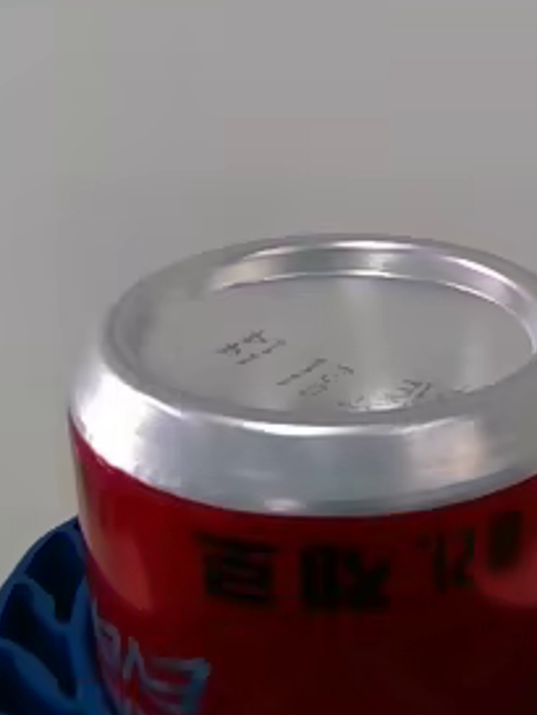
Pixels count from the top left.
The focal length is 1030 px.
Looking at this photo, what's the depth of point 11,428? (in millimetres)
It's about 478 mm away.
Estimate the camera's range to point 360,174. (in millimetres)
Its depth is about 377 mm.
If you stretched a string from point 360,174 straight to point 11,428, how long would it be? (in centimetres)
20.4 cm or so.
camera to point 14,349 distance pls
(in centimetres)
46.0 cm.
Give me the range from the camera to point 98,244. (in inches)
I'd say 16.8 in.
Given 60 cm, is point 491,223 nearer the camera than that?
yes
